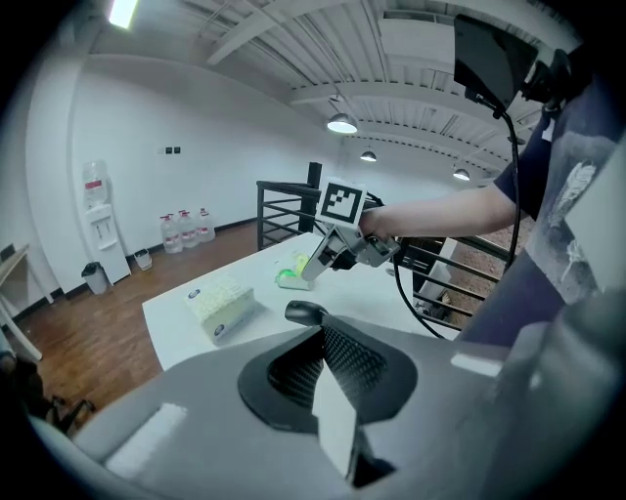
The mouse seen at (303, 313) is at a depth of 333 millimetres.
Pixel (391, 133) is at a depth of 3307 millimetres.
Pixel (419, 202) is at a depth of 214 millimetres.
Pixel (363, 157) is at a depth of 4084 millimetres.
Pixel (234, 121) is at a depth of 1904 millimetres.
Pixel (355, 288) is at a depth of 496 millimetres.
